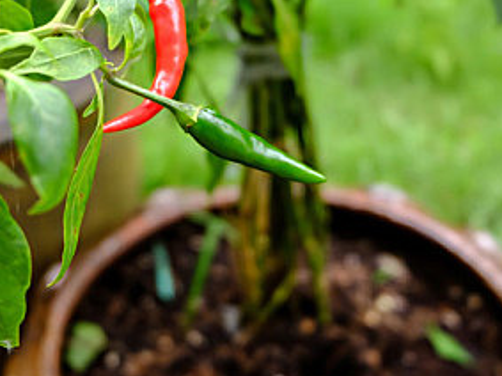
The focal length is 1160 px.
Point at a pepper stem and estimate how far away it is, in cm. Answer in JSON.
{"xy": [169, 103], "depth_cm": 36.6}
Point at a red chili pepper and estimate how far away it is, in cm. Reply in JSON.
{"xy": [162, 52], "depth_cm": 41.7}
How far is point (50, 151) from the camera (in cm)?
31.0
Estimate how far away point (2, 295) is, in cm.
35.1
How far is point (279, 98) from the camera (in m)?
0.610
